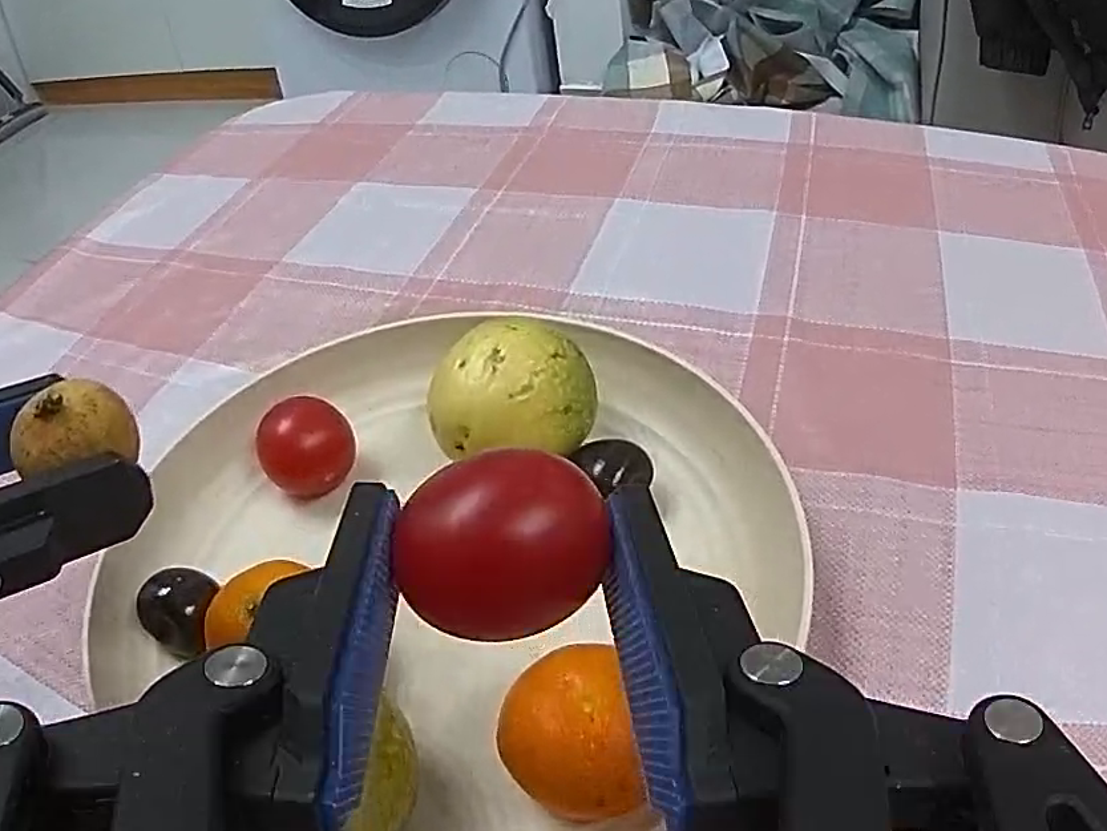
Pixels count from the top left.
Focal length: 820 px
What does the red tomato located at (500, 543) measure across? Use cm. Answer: Approximately 3 centimetres.
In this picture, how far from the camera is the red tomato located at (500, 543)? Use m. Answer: Approximately 0.10 metres.
